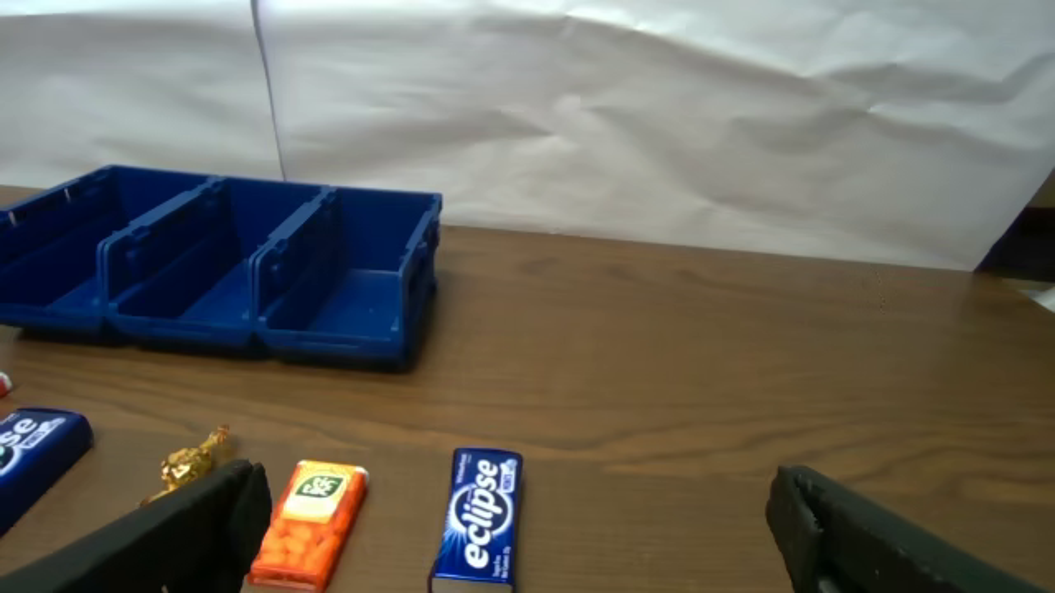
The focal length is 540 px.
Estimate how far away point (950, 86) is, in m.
0.515
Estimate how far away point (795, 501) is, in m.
0.091
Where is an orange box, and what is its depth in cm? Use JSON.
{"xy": [314, 518], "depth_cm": 25.8}
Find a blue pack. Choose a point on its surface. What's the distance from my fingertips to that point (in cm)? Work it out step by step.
Where the fingertips would meet: pixel (526, 467), depth: about 9.9 cm
Blue pack: pixel (473, 560), depth: about 24.3 cm
Forward = object depth - fingertip depth = 24.3 - 9.9 = 14.4 cm
Right of the fingertips: about -2.3 cm
Down from the fingertips: about 8.6 cm
Straight-line distance = sqrt(forward^2 + right^2 + down^2) = sqrt(14.4^2 + (-2.3)^2 + 8.6^2) = 16.9 cm
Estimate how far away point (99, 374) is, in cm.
35.9
